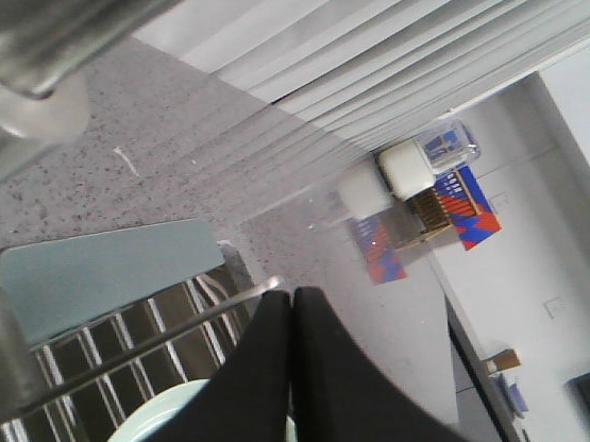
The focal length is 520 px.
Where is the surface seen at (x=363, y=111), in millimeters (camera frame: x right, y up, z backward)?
(146, 236, -1121)

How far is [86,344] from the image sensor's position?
0.850ft

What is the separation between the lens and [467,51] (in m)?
0.995

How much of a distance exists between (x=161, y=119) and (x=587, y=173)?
85.88 inches

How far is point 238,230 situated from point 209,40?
0.590ft

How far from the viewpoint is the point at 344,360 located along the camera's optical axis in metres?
0.087

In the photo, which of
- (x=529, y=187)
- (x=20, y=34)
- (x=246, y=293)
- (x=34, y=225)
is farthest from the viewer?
(x=529, y=187)

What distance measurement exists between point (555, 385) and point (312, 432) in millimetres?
2847

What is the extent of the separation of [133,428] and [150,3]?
0.240 meters

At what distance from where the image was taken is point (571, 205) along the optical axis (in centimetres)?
242.1

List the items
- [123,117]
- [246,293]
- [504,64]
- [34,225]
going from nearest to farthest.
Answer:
[34,225], [123,117], [246,293], [504,64]

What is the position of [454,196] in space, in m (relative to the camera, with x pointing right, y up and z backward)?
(0.682, 0.107, -2.261)

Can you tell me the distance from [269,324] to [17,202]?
167mm

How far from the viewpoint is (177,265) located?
0.312 metres

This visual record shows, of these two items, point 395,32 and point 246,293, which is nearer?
point 246,293

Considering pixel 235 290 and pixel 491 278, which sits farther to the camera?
pixel 491 278

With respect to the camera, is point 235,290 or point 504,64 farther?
point 504,64

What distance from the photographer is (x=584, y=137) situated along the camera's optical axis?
6.759 ft

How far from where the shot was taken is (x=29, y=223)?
22.1 cm

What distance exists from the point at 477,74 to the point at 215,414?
4.686 feet

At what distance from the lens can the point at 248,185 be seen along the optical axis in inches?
19.60

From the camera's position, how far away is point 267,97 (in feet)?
2.325

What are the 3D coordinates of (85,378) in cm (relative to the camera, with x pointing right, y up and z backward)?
(-9.6, -7.2, -24.3)
